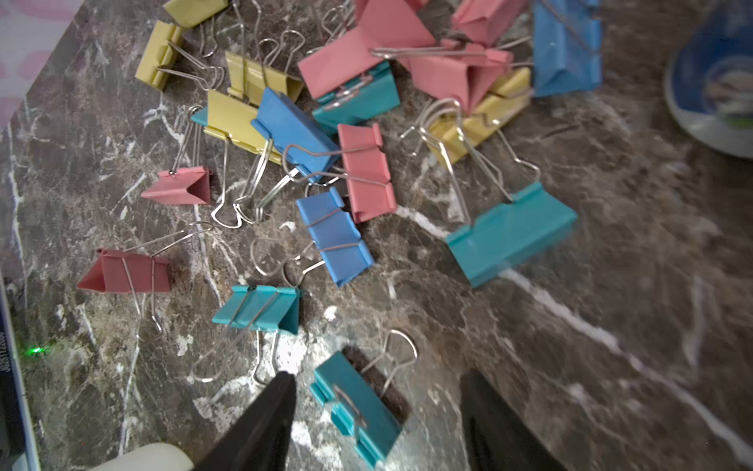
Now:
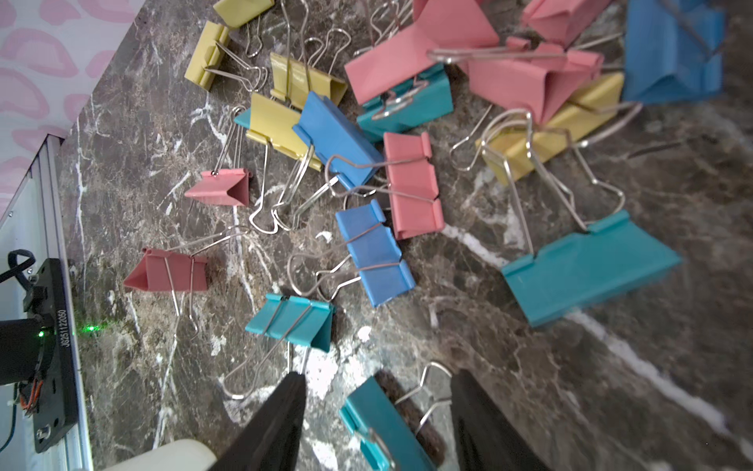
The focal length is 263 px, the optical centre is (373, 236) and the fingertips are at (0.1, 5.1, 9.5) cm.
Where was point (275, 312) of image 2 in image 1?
[242, 302]
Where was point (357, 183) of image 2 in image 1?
[315, 171]
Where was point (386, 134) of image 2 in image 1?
[340, 126]
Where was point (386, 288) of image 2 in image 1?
[347, 266]
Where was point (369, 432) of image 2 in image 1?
[338, 400]
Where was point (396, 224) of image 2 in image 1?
[353, 206]
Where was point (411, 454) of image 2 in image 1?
[378, 414]
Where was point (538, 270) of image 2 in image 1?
[475, 237]
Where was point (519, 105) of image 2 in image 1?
[449, 95]
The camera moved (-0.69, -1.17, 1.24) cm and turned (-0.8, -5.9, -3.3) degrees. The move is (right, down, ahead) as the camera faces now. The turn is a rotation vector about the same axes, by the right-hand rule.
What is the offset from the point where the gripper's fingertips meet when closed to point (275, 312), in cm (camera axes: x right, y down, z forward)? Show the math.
Same point in image 1: (242, 302)
Lens distortion: small
With the camera's turn undone = (242, 302) rotated by (0.8, 5.9, 3.3) degrees = (271, 289)
Shift in y = 289 - 312 = -23 px
Pixels from centre = 289 - 236 = 53 px
Depth = (focal length * move down - pixels from centre * move ahead) / shift = (263 * (-1.17) - 53 * 1.24) / (-23) = (-307.71 - 65.72) / (-23) = -373.43 / (-23) = 16.2 cm
Right of the camera ~ -6.0 cm
Down from the camera ~ 4.4 cm
Offset = (right, down, depth) - fingertips = (-6.0, 4.4, 16.2) - (0.1, 5.1, 9.5) = (-6.1, -0.7, 6.7) cm
Would the fingertips close on that exact spot? no
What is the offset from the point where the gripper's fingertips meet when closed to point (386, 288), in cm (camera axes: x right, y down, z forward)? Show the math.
Same point in image 1: (347, 266)
Lens distortion: small
With the camera's turn undone = (347, 266) rotated by (0.8, 5.9, 3.3) degrees = (373, 261)
Shift in y = 261 - 288 = -27 px
Pixels from centre = 261 - 236 = 25 px
Depth = (focal length * move down - pixels from centre * move ahead) / shift = (263 * (-1.17) - 25 * 1.24) / (-27) = (-307.71 - 31) / (-27) = -338.71 / (-27) = 12.5 cm
Right of the camera ~ 0.6 cm
Down from the camera ~ 2.3 cm
Offset = (right, down, depth) - fingertips = (0.6, 2.3, 12.5) - (0.1, 5.1, 9.5) = (0.5, -2.8, 3.0) cm
Would the fingertips close on that exact spot? no
